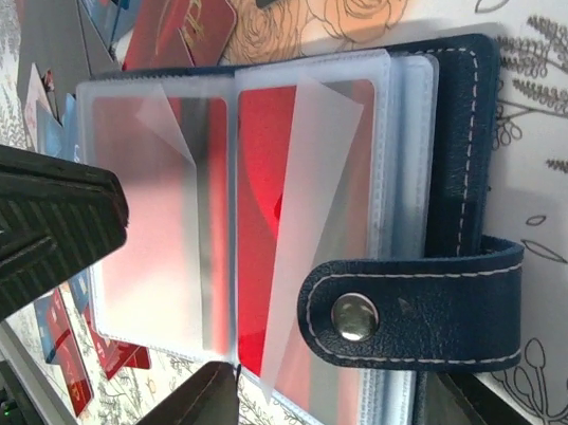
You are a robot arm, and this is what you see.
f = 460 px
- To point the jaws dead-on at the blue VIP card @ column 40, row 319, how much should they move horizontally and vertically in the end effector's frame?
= 24.6cm to the left, 16.0cm down
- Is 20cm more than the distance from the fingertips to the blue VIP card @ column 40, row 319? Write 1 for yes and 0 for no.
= 0
